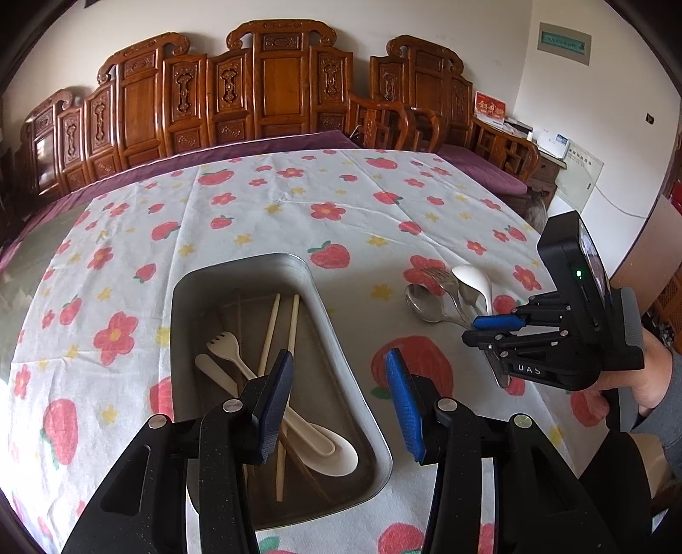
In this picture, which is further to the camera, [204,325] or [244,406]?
[204,325]

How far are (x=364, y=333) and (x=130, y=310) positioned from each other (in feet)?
0.89

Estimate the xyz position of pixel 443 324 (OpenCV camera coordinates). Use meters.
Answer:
(0.111, 0.037, 0.266)

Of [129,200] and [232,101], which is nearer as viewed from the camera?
[129,200]

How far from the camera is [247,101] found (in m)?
0.92

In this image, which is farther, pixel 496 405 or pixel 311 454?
pixel 496 405

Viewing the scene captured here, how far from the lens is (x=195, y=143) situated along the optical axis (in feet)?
3.12

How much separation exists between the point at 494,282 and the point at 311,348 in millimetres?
263

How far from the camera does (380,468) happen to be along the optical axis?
14.4 cm

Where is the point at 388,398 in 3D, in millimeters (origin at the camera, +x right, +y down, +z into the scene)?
(41, 92, 207)

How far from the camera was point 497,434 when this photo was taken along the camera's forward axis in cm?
6.4

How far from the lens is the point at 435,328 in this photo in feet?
0.86

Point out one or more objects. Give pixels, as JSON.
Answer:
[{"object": "steel tray", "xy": [328, 315]}]

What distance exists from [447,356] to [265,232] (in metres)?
0.28

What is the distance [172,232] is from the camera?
0.34m

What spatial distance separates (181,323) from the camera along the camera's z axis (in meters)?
0.19

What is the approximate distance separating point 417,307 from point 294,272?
0.432 feet

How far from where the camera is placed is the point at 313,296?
221mm
